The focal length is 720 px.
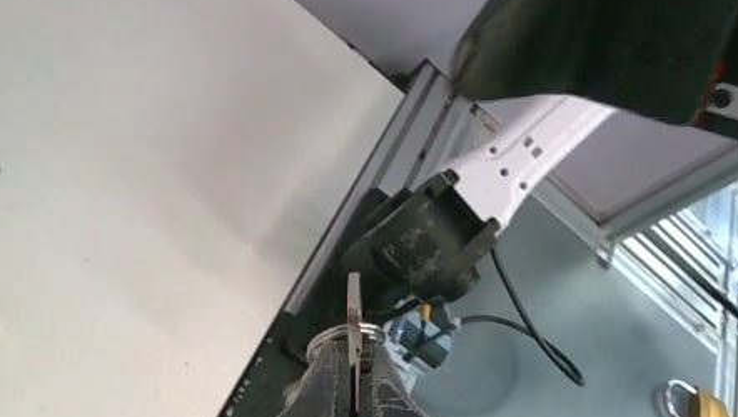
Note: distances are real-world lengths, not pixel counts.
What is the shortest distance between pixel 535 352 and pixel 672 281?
0.30 metres

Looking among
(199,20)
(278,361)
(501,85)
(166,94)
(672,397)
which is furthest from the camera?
(672,397)

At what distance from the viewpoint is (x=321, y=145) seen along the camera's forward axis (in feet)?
2.26

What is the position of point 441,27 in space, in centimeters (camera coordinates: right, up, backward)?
(7.9, 19.5, -80.0)

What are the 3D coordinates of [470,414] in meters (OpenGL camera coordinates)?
(0.090, -0.185, -0.630)

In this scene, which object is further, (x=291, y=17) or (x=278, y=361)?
(x=291, y=17)

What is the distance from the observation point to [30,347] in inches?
18.06

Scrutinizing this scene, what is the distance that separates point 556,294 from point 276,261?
33.6 cm

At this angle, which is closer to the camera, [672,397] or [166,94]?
[166,94]

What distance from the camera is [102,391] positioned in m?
0.47

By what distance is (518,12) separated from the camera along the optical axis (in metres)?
0.18

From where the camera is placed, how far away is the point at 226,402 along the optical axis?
51.4 cm

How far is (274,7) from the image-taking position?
2.425 ft

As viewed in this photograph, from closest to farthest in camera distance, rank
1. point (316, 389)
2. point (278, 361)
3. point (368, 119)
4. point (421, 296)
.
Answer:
point (316, 389) < point (421, 296) < point (278, 361) < point (368, 119)

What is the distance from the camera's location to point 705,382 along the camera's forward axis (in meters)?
0.85

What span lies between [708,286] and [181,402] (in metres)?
0.75

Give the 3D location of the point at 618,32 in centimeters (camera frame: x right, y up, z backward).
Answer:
(7.6, 5.3, -22.4)

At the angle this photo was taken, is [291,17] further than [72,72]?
Yes

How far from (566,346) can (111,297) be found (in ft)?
1.53

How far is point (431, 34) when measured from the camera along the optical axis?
81.0 cm

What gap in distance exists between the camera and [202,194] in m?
0.59

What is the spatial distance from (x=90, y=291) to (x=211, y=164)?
0.16m

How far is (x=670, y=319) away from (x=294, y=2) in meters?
0.58
